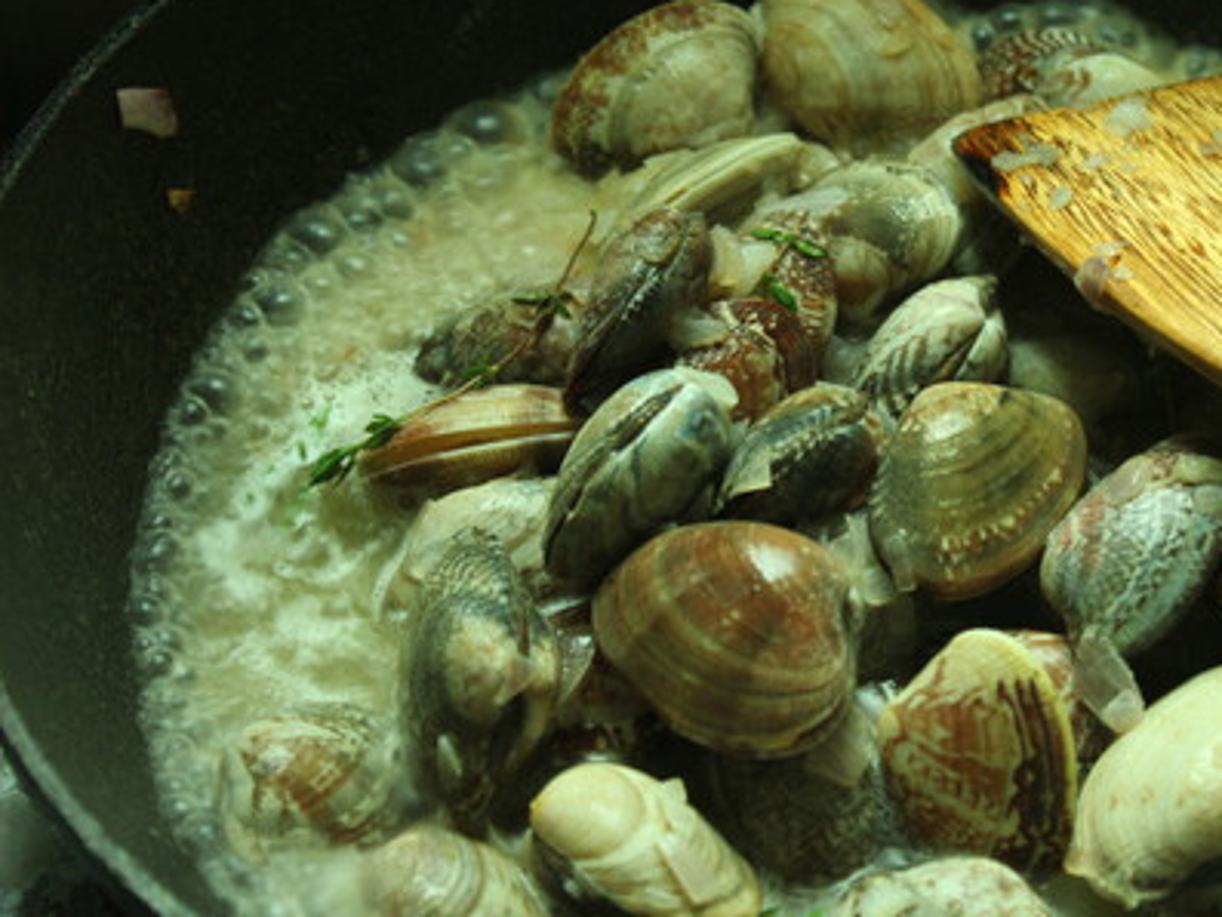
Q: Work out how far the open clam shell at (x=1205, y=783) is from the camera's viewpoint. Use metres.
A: Approximately 0.38 m.
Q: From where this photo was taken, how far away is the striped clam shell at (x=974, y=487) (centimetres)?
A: Approximately 40 cm.
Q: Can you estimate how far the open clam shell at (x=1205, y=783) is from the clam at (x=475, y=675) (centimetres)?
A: Approximately 10 cm.
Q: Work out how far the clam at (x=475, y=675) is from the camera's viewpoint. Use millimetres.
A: Approximately 379 mm.
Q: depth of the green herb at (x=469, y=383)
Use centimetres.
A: Approximately 44 cm.
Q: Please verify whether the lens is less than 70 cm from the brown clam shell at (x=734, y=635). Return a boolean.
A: True
